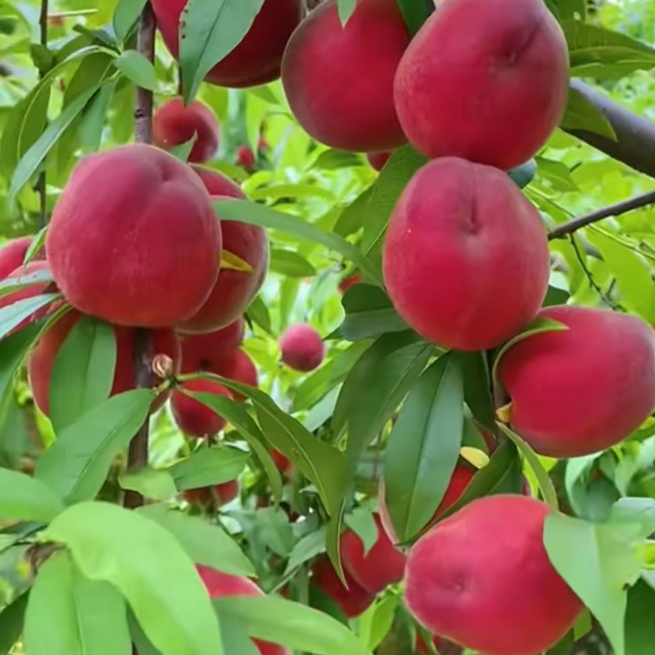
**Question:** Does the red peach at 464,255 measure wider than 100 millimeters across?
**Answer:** no

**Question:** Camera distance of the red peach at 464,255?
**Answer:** 699 millimeters.

